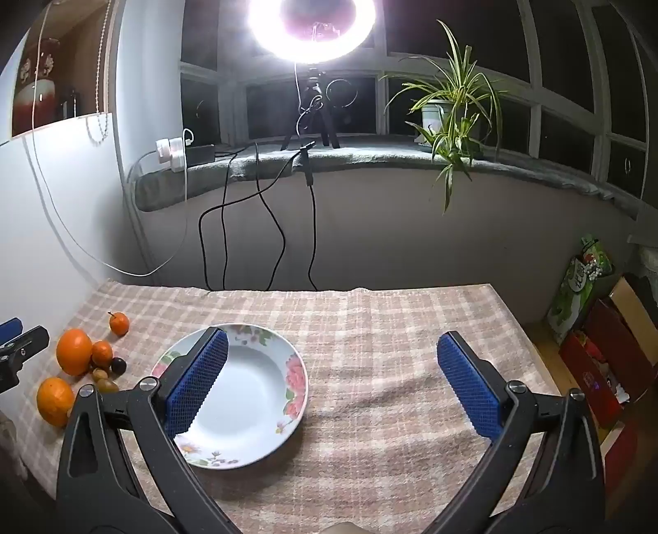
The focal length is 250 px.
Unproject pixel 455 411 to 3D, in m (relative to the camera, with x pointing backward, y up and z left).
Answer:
(-0.198, -0.154, -0.126)

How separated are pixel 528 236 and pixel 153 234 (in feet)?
2.959

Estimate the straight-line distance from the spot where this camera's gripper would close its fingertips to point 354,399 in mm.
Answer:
145

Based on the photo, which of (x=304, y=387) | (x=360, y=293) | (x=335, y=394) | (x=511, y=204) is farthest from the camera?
(x=511, y=204)

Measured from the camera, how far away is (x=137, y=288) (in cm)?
39.5

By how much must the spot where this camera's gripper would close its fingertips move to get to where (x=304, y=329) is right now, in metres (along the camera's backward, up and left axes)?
(-0.191, -0.055, 0.034)

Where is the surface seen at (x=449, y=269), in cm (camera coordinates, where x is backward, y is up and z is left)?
(-50.3, -2.3, -25.7)

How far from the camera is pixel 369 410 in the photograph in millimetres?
215

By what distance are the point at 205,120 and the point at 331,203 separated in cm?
87.9

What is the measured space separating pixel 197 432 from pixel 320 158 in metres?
0.433

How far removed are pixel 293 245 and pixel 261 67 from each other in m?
1.004

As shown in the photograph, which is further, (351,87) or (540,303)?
(351,87)

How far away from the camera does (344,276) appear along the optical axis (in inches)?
20.80

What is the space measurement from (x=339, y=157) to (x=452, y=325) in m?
0.326

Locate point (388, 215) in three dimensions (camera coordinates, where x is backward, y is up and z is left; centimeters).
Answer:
(-45.9, 8.2, -10.8)

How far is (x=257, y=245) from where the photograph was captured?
51.0 cm

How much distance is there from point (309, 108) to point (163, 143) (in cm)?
30.8

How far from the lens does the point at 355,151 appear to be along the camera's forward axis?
0.431 metres

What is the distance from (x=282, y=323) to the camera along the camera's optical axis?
33.0 cm

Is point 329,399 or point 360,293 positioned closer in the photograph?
point 329,399

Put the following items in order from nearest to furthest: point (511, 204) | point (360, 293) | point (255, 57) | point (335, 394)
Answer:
point (335, 394)
point (360, 293)
point (511, 204)
point (255, 57)

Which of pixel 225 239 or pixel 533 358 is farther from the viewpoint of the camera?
pixel 225 239

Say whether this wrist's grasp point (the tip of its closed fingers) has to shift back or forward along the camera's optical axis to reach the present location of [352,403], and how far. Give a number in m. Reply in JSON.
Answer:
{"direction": "forward", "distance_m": 0.093}

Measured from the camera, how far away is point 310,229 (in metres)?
0.484

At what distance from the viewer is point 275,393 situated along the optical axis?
22.5cm

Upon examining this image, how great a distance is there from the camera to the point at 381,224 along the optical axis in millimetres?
468

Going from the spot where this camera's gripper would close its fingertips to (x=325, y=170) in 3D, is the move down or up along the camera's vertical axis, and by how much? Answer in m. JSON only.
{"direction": "up", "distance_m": 0.192}
